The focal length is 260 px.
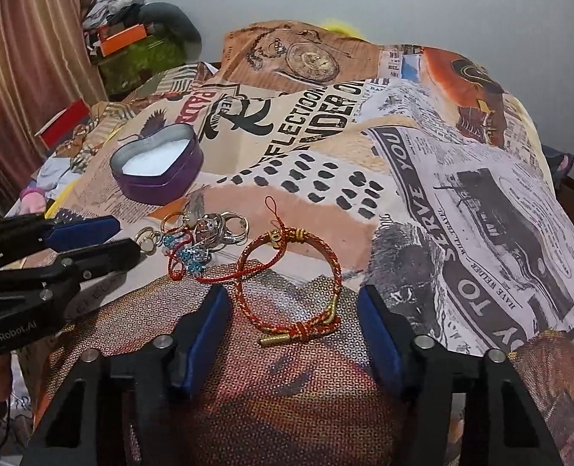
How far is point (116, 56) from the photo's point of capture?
3.377ft

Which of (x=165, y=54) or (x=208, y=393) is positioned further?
(x=165, y=54)

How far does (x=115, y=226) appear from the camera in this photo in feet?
0.51

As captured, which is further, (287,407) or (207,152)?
(207,152)

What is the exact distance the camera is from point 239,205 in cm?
16.4

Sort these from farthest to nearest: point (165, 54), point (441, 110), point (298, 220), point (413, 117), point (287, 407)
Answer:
point (165, 54) → point (441, 110) → point (413, 117) → point (298, 220) → point (287, 407)

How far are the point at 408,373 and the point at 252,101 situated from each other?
14.10 inches

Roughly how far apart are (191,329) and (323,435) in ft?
0.19

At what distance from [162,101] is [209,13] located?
55.70 inches

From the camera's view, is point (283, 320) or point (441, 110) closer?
point (283, 320)

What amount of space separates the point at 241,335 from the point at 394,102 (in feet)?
1.00

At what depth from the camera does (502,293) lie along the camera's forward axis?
11.8 centimetres

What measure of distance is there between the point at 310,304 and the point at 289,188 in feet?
0.27

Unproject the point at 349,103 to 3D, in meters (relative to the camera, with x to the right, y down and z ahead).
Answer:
(0.083, -0.171, 0.310)

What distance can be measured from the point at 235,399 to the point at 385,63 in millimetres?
755

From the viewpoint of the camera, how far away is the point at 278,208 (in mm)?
161

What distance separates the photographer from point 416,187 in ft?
0.59

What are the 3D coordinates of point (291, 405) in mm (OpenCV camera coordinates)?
(2, 64, 82)

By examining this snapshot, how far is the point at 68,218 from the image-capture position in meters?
0.23

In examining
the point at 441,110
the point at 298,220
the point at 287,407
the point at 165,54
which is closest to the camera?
the point at 287,407

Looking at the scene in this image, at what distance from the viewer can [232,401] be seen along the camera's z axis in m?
0.08

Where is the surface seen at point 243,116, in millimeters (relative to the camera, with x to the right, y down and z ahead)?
(-52, -139, 288)

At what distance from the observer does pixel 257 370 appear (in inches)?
3.74
